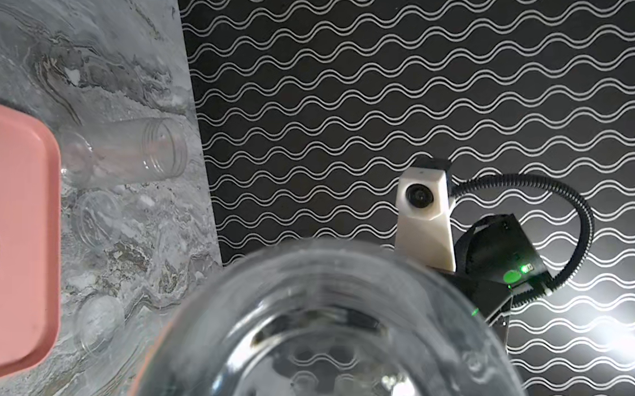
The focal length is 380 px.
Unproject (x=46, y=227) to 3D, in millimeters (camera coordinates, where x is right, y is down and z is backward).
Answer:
(-273, 29, -389)

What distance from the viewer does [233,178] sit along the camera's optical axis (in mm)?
789

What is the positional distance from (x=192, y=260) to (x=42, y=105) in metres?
0.339

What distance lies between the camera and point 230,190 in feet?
2.604

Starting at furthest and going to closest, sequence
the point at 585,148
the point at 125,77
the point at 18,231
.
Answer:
the point at 585,148 → the point at 125,77 → the point at 18,231

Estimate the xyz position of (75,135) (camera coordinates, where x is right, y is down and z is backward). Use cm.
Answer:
(-27.4, -6.5, -44.1)

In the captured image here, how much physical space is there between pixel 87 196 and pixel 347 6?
0.526 metres

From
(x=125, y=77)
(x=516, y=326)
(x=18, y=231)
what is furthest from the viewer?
(x=516, y=326)

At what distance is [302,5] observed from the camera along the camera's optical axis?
2.358ft

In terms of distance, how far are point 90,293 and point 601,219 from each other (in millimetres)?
811

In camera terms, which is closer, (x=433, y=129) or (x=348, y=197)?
(x=433, y=129)

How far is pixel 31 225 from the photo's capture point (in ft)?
1.225

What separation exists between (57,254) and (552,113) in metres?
0.757

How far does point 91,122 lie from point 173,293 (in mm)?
271

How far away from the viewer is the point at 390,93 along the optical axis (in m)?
0.713

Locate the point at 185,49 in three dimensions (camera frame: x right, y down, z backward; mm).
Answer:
(-243, -255, -720)

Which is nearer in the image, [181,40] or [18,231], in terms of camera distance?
[18,231]

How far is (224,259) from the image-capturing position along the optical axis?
32.23 inches

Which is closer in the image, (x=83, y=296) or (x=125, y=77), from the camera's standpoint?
(x=83, y=296)

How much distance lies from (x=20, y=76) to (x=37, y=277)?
184 millimetres

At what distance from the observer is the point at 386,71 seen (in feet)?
2.325

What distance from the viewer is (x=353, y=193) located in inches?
29.58

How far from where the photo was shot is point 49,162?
397 millimetres
